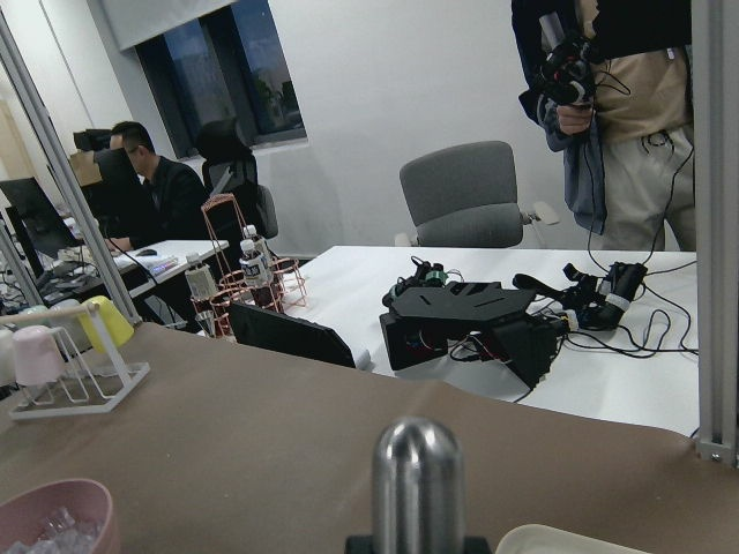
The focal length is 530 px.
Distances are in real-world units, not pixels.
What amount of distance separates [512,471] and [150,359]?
77.0cm

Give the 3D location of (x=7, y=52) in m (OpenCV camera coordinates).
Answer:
(-0.667, -0.409, 0.973)

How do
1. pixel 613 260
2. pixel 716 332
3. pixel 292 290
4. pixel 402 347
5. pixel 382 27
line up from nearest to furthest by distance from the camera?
pixel 716 332, pixel 402 347, pixel 613 260, pixel 292 290, pixel 382 27

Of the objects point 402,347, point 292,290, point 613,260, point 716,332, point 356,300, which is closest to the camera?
point 716,332

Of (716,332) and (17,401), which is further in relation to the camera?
(17,401)

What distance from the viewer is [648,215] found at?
54.94 inches

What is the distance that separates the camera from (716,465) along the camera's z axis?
1.672 feet

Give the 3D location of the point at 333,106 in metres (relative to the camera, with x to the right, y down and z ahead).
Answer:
(-0.215, -0.961, 3.042)

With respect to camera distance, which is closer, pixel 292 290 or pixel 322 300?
pixel 322 300

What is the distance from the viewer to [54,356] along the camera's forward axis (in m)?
0.92

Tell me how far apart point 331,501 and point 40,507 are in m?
0.33

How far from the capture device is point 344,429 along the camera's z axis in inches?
27.90

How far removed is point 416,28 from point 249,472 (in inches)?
94.38

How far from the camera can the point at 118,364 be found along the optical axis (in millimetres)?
954

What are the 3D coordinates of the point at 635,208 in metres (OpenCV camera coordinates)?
(0.699, -0.177, 1.409)

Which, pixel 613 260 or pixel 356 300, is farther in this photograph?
pixel 356 300

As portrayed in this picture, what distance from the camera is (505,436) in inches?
24.51

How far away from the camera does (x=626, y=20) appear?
0.92 m

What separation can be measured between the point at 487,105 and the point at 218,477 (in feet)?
7.45

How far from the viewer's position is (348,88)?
2930 mm

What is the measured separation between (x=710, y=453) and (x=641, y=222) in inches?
40.46

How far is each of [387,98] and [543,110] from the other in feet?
4.95

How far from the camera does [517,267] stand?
4.190ft
